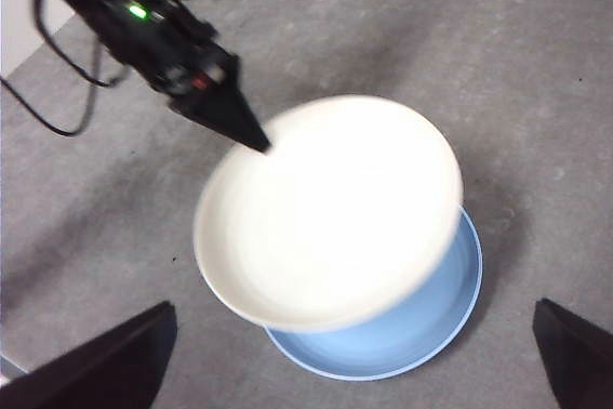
1. Quick one: gripper-relative move to the blue plate located at [434, 318], all three components?
right 6.5 centimetres, then down 16.7 centimetres, then forward 23.7 centimetres
2. Say whether the white plate located at [330, 212] is left of the gripper.
yes
3. How far forward until the jaws are level with the white plate located at [330, 212]?
around 24.6 centimetres
